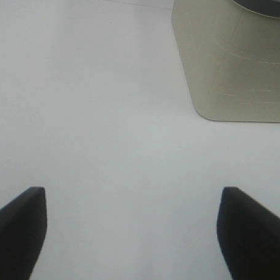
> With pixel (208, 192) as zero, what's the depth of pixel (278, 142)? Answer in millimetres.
69 mm
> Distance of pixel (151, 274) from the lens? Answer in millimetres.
328 mm
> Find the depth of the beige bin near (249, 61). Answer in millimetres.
379 mm
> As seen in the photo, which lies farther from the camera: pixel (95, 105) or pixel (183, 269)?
Pixel (95, 105)
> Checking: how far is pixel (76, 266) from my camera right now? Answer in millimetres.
325 mm
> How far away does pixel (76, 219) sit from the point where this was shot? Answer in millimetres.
355 mm
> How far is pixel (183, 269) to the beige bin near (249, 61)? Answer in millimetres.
256 mm
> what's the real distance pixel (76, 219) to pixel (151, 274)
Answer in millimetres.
102 mm
